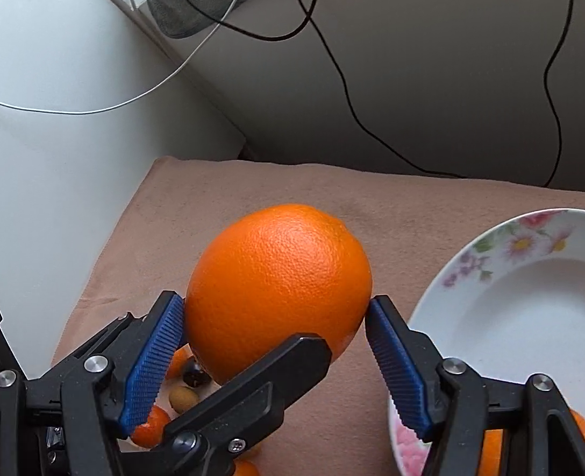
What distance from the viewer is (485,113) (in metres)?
0.291

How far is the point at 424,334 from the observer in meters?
0.087

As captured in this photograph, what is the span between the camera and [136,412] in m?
0.065

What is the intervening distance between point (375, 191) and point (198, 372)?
200mm

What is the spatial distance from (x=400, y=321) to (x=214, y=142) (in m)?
0.524

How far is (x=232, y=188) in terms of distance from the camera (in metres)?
0.338

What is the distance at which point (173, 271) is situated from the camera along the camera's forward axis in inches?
12.90

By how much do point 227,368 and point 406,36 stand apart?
0.307 meters

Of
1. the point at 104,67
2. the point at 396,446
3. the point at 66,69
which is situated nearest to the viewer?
the point at 396,446

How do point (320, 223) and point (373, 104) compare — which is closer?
point (320, 223)

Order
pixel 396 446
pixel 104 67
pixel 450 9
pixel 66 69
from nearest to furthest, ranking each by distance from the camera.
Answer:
pixel 396 446, pixel 450 9, pixel 66 69, pixel 104 67

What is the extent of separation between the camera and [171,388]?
0.848 ft

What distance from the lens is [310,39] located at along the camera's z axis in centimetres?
30.9

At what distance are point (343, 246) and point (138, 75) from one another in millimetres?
461

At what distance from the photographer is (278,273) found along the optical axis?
0.097 meters

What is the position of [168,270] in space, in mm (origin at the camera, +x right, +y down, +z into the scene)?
(-131, 35, 333)

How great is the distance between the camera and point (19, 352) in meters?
0.328

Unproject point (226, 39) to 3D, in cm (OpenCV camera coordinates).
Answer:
(-8.2, -25.2, 36.0)

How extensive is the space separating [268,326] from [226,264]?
2.3 centimetres

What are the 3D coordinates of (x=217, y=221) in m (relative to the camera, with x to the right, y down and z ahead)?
(-0.075, -0.016, 0.327)

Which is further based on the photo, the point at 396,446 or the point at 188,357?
the point at 188,357

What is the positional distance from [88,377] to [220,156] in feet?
1.786

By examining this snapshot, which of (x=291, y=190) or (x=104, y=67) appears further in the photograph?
(x=104, y=67)
